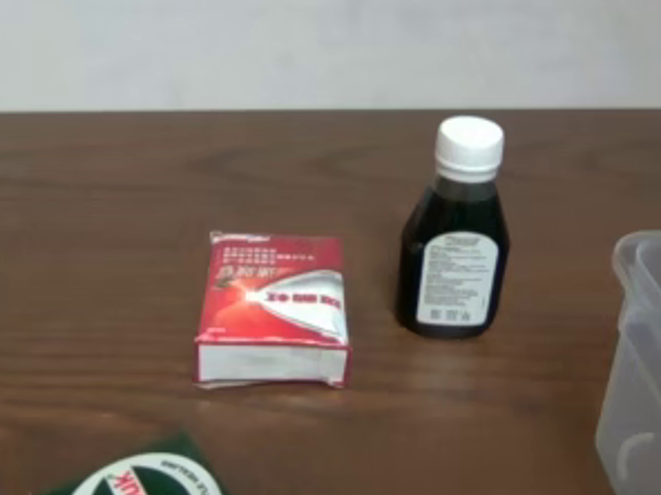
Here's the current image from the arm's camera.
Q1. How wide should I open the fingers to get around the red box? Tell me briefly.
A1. The red box: about 0.07 m.

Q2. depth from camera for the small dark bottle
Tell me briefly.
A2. 0.34 m or so.

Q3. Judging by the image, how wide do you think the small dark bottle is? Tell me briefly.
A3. About 0.05 m, judging by the image.

